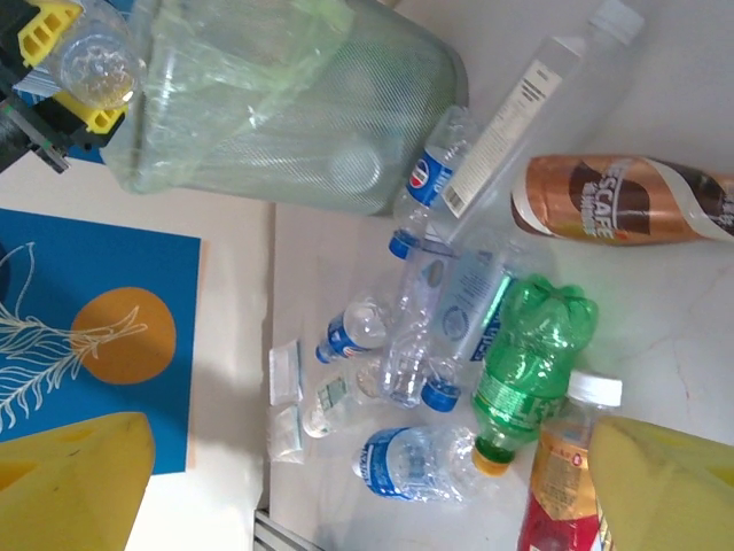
If the gripper moved a little to the right in this view, would it get closer to the white cap at x=587, y=387? -> yes
If the camera had to dodge the bottle at x=548, y=321, which way should it dodge, left or right? -> left
